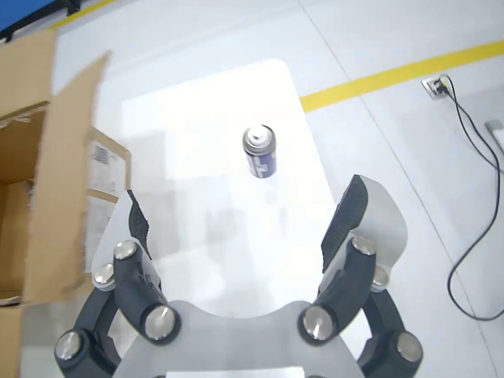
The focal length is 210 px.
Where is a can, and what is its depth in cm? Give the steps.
Pixel: (259, 154)
Endpoints: (244, 151), (275, 151)
Span in pixels = 275 - 244 = 31 px
True span ≈ 4.0 cm
Distance from the camera = focal length × true span / span in pixels = 210 × 4.0 / 31 = 27.1 cm
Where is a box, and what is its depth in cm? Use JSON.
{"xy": [13, 182], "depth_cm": 41.6}
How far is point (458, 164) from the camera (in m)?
0.838
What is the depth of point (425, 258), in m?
0.750
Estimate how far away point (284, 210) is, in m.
0.328
